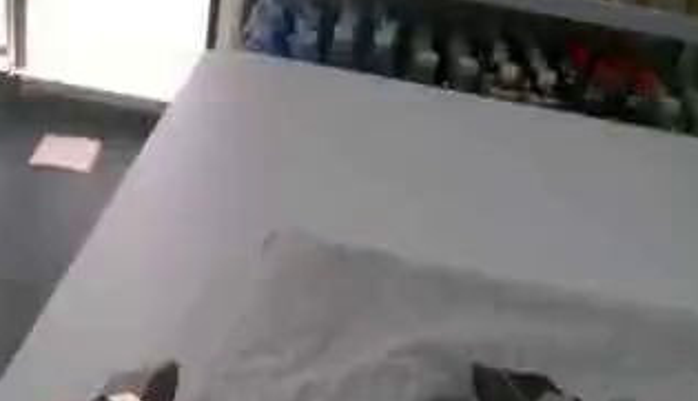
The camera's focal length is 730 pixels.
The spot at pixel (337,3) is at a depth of 142.9 cm.
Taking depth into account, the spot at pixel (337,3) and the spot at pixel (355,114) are 101.7 cm apart.
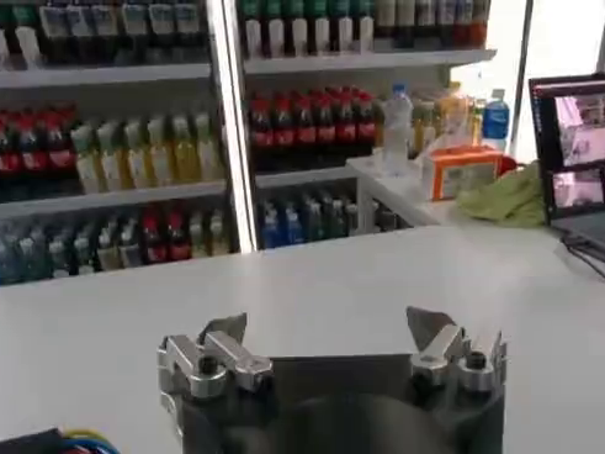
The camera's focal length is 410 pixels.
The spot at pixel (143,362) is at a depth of 41.1 cm.
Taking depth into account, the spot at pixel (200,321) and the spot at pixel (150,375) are 9.1 cm apart.
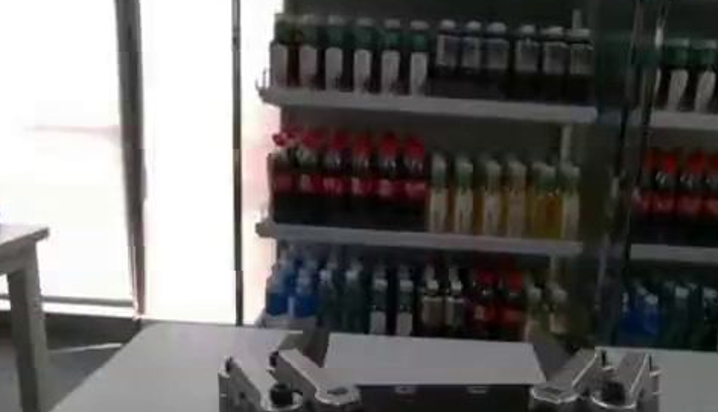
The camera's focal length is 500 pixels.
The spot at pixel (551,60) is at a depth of 129.2 cm.
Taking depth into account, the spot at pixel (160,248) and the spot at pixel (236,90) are 117.3 cm apart.
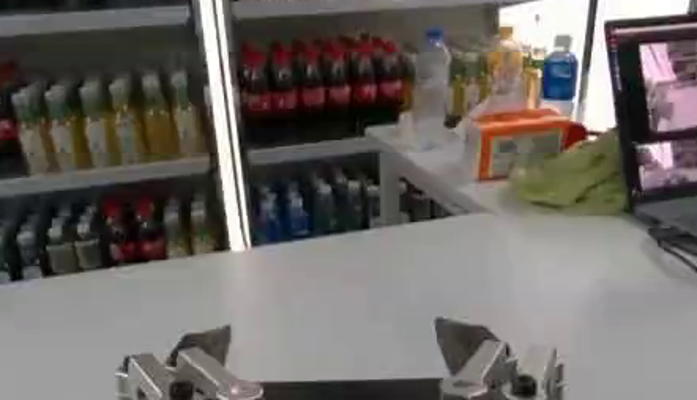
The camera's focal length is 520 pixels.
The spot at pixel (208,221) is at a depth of 136.7 cm.
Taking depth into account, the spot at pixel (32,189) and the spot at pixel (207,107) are 45.9 cm apart.
